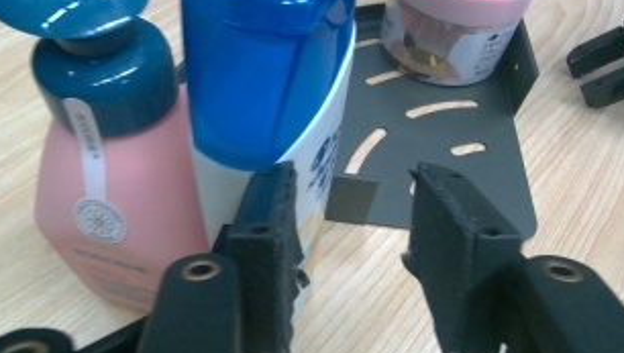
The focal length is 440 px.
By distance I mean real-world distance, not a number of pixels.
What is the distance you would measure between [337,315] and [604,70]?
29.9cm

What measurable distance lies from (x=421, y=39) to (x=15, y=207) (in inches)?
10.45

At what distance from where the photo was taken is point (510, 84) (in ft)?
1.038

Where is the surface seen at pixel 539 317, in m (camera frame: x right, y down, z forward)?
(0.032, 0.020, 0.062)

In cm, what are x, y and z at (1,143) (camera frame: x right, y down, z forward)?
(-18.5, -1.9, 26.3)

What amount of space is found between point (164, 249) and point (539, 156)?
247 millimetres

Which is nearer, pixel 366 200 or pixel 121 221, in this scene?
pixel 121 221

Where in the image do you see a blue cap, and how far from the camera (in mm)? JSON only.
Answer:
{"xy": [268, 54], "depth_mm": 92}

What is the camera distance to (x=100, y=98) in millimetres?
117

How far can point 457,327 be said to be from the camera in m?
0.080

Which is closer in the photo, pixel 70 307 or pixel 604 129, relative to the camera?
pixel 70 307

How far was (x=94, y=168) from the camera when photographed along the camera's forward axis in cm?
13.2

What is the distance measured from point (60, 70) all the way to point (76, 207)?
1.78 inches

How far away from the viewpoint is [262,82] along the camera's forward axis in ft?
0.318

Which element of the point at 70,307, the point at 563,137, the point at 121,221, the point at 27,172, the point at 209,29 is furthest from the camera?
the point at 563,137

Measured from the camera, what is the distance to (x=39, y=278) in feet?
0.704

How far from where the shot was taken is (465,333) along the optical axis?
0.262 feet

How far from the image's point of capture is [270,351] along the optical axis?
3.18 inches

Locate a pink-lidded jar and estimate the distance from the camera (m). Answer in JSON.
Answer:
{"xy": [463, 3], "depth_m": 0.269}

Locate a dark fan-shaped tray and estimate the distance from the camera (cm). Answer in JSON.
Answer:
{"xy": [453, 145], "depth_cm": 28.8}
